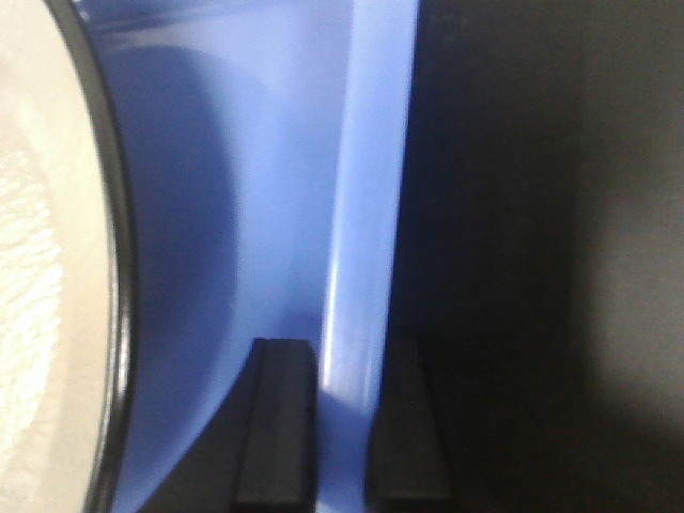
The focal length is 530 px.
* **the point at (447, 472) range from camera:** 0.073m
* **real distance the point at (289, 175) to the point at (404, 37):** 0.059m
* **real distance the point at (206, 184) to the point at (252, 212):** 0.018m
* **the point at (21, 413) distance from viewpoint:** 0.144m
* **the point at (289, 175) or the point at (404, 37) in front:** the point at (404, 37)
